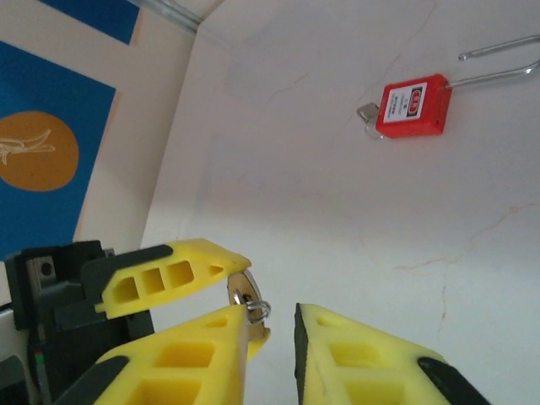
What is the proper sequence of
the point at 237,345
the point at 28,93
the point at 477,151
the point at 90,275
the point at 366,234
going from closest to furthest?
1. the point at 237,345
2. the point at 90,275
3. the point at 477,151
4. the point at 366,234
5. the point at 28,93

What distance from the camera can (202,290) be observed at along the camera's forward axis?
0.458m

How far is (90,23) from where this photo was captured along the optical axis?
0.711 m

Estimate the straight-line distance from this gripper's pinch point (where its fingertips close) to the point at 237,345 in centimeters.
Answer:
2.6

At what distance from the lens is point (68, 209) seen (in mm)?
692

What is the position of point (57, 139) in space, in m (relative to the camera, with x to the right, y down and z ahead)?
(-0.435, -0.130, 0.679)

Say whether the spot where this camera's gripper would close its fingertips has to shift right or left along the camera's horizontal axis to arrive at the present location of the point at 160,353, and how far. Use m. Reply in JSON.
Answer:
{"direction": "left", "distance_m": 0.023}

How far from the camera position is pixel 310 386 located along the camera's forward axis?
0.063m

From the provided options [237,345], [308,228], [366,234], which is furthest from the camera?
[308,228]

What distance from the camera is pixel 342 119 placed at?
1.058 feet

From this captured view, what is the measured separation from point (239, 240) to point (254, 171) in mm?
90

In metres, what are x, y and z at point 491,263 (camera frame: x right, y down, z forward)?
(0.131, 0.036, 0.192)

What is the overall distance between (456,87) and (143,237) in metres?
0.662

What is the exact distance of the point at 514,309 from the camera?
0.178m

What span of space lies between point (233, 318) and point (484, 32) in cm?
26.5

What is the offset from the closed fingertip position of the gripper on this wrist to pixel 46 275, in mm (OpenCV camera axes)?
(-106, 1, 61)

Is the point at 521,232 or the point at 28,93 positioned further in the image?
the point at 28,93

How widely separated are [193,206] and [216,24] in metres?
0.415

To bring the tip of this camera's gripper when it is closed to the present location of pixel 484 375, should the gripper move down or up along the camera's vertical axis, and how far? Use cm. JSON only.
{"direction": "down", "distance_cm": 6.2}

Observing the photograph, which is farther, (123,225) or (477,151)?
(123,225)

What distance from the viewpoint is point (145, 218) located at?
2.571 feet

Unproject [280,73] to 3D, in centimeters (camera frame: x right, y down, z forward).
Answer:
(1.6, -17.0, 43.8)

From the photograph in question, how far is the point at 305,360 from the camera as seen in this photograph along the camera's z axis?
0.068m

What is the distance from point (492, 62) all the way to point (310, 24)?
25.0 cm

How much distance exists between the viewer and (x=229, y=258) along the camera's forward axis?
0.151 meters

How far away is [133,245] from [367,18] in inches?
26.30

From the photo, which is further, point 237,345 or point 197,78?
point 197,78
